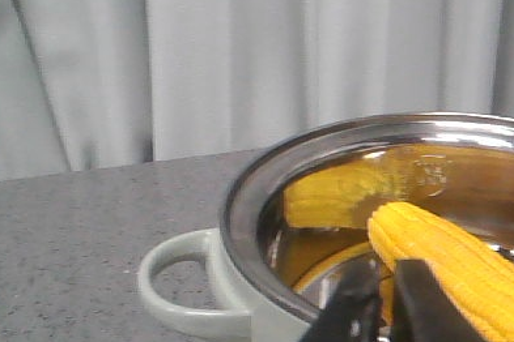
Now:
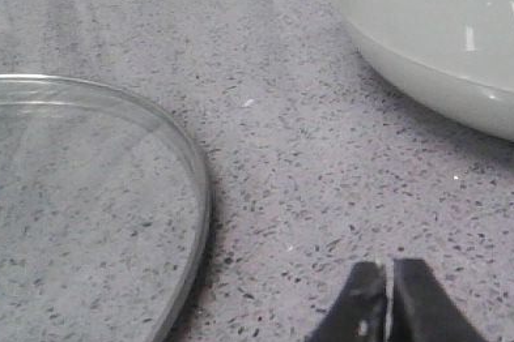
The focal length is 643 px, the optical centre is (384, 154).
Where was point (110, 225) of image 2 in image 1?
out of view
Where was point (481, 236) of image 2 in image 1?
out of view
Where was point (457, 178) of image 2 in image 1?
out of view
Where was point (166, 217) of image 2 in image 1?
out of view
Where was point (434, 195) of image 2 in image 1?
out of view
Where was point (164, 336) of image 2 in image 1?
out of view
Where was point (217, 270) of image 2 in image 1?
out of view
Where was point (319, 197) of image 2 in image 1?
out of view
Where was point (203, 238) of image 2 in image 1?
out of view
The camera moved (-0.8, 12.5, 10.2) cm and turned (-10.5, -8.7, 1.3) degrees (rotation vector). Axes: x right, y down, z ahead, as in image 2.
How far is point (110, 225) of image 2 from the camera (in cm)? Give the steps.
Same point in image 1: out of view, so can't triangulate
Depth ≈ 22.0 cm
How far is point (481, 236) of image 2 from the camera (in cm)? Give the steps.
Same point in image 1: out of view, so can't triangulate
Depth ≈ 20.2 cm
